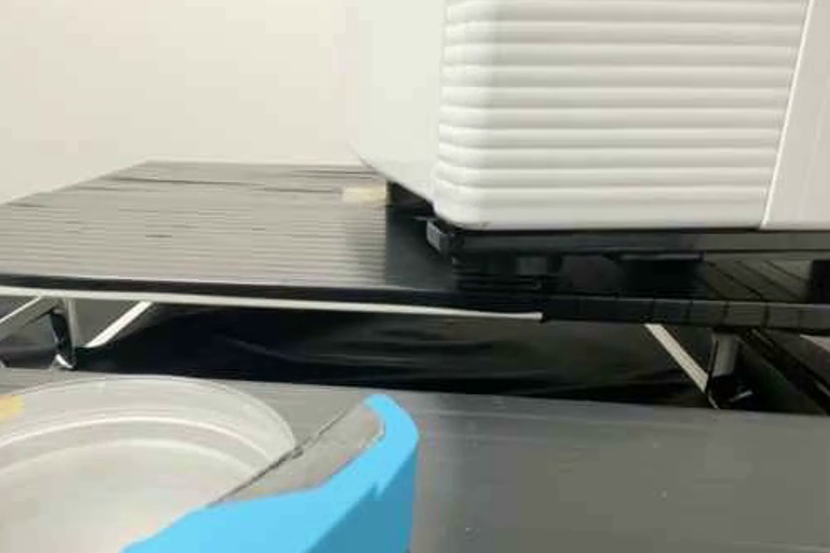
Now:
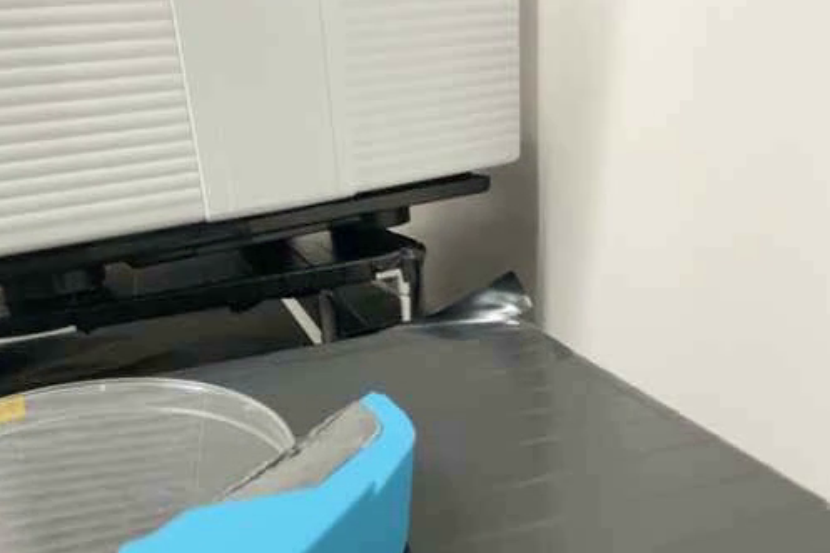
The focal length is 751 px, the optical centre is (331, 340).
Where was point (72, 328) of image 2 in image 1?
[537, 315]
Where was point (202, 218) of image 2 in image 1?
[756, 223]
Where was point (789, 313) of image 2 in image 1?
out of view
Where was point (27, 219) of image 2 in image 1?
[573, 194]
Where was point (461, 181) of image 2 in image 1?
out of view
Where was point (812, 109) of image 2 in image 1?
out of view
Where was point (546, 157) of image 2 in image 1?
out of view
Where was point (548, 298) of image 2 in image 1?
out of view
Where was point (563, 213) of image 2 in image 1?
out of view
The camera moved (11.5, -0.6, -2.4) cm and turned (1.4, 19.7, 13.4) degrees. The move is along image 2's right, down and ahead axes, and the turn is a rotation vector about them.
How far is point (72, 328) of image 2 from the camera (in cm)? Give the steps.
In image 1: (537, 315)
Lens distortion: small
Corrected for the turn = (537, 315) rotated by (-1.4, -19.7, -13.4) degrees = (267, 318)
Disparity in x = 267 - 72 = 195 px
Pixels from centre = 267 - 331 = -64 px
Depth = (focal length * move right - pixels from centre * move ahead) / disparity = (751 * 11.5 - (-64) * (-2.4)) / 195 = (8636.5 - 153.6) / 195 = 8482.9 / 195 = 43.5 cm
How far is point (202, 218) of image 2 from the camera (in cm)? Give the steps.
In image 1: (756, 223)
Lens distortion: small
Corrected for the turn = (756, 223) rotated by (-1.4, -19.7, -13.4) degrees = (431, 197)
Disparity in x = 431 - 202 = 229 px
Pixels from centre = 431 - 331 = 100 px
Depth = (focal length * move right - pixels from centre * move ahead) / disparity = (751 * 11.5 - 100 * (-2.4)) / 229 = (8636.5 - (-240)) / 229 = 8876.5 / 229 = 38.8 cm
